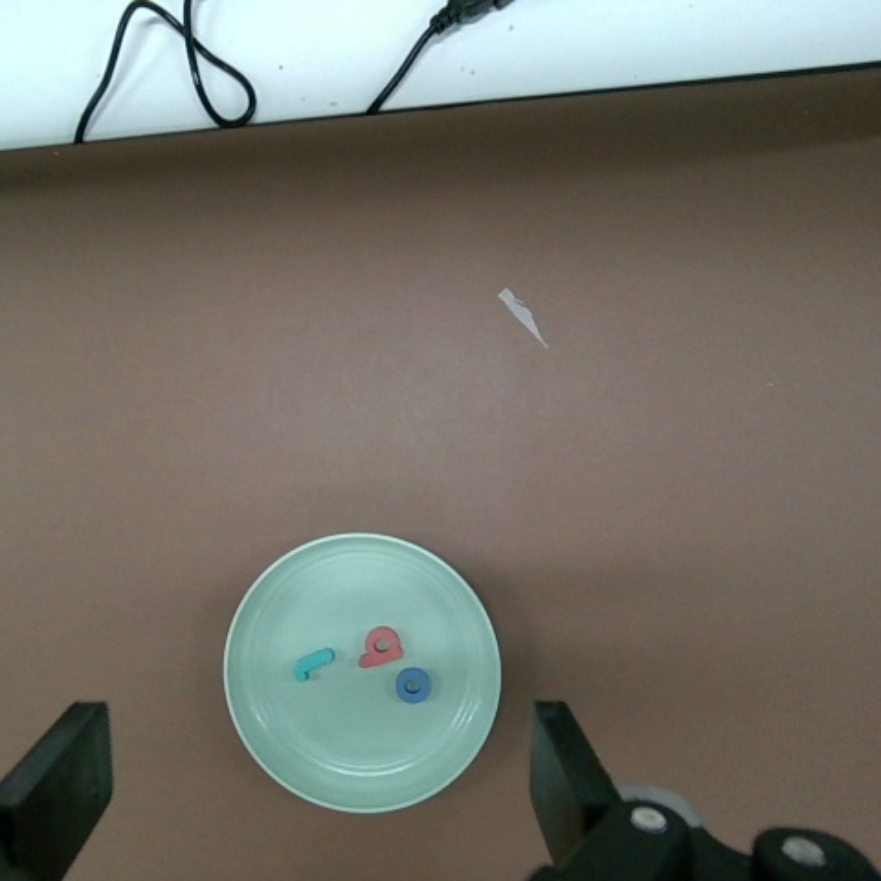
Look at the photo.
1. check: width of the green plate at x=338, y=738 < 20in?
yes
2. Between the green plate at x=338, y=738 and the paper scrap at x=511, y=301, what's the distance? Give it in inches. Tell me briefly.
About 13.6in, straight-line.
